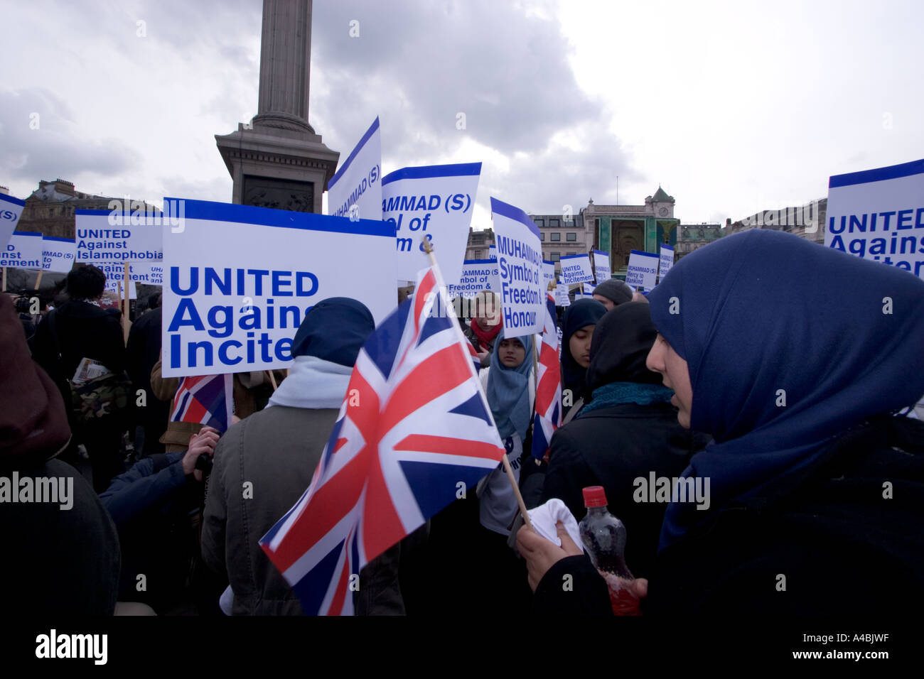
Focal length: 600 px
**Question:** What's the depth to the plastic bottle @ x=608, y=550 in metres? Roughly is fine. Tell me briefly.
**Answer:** Approximately 0.84 m.

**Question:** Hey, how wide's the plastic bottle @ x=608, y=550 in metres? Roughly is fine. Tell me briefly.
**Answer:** Approximately 0.05 m.

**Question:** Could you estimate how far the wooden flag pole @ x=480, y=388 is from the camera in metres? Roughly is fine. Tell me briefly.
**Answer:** Looks like 0.80 m.

